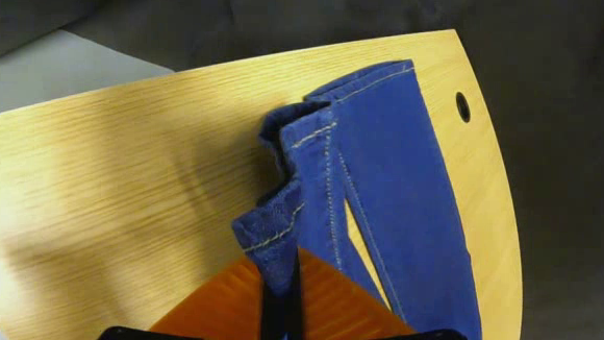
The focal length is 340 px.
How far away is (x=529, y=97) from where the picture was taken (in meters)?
0.511

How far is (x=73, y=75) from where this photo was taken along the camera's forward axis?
849mm

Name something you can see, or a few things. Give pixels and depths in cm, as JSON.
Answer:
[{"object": "light wooden table", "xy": [86, 191], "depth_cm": 15.2}]

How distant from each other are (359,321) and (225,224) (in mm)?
134

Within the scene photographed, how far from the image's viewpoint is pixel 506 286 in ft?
2.052

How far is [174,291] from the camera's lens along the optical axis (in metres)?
0.179

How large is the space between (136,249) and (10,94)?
101.2 cm

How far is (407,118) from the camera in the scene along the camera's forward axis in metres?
0.368

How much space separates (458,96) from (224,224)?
0.480m

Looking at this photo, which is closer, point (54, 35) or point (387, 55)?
point (387, 55)

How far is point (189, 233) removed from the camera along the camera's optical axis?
19.1cm

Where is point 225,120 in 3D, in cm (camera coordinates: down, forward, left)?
(-3.7, 21.8, 5.2)

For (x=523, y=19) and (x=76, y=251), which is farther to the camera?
(x=523, y=19)

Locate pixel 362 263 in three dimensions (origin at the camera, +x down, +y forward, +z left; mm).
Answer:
(98, 292, -55)

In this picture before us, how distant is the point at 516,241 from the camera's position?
686 millimetres

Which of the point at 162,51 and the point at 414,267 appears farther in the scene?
the point at 162,51

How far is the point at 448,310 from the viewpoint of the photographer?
40.2 centimetres

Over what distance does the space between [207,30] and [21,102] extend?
25.91 inches
